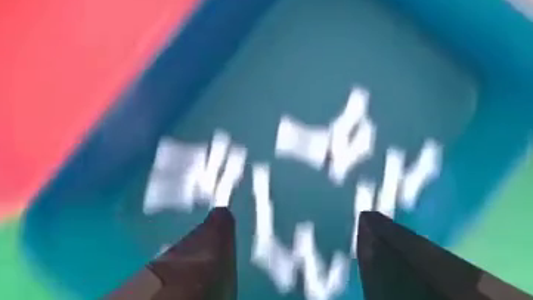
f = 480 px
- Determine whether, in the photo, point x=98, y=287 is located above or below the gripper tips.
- Below.
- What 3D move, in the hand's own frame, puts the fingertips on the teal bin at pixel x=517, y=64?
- 9.3 centimetres to the right; 2.1 centimetres up; 9.1 centimetres forward.
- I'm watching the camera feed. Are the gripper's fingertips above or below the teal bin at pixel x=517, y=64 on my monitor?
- Below.
